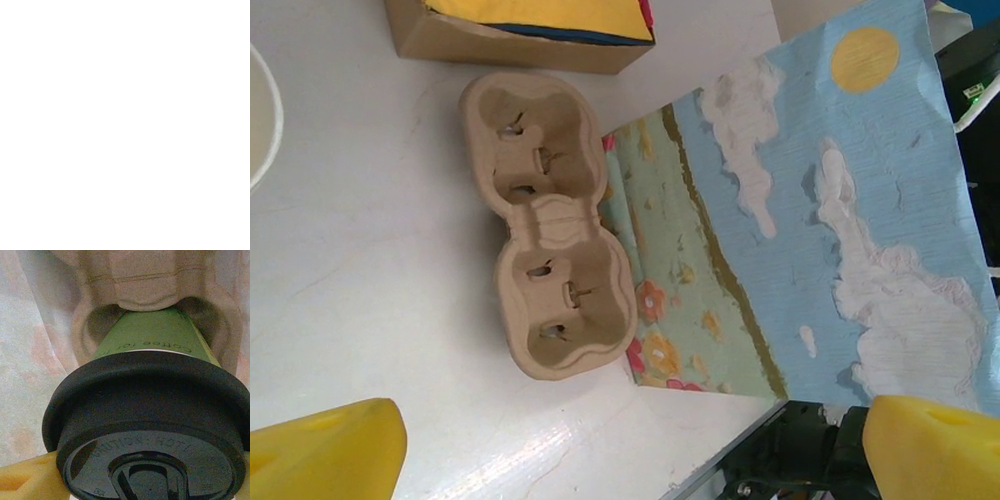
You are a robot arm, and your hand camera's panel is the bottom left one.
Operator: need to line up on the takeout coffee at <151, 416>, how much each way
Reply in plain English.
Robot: 1 millimeter left and 36 millimeters up, then it's aligned.
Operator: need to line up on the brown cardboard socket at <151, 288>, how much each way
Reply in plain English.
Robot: 1 millimeter left and 65 millimeters up, then it's aligned.
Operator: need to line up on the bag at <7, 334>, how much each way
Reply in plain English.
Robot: 113 millimeters left and 31 millimeters up, then it's aligned.
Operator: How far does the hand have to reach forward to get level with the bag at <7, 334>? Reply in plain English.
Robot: Around 97 millimeters forward.
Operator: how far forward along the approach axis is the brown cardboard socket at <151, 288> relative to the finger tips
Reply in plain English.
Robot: Roughly 58 millimeters.
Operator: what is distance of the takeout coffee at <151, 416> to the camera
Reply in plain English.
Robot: The camera is 62 millimeters from the takeout coffee at <151, 416>.
